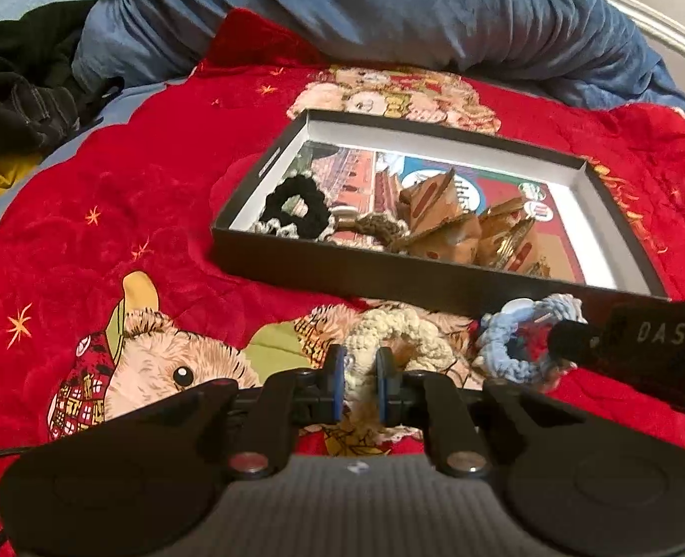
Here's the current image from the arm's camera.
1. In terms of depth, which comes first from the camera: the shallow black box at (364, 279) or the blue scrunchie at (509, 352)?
the blue scrunchie
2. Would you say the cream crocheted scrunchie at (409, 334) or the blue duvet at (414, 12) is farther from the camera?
the blue duvet
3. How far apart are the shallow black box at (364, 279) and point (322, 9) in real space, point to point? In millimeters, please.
533 mm
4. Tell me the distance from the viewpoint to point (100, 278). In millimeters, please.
231 mm
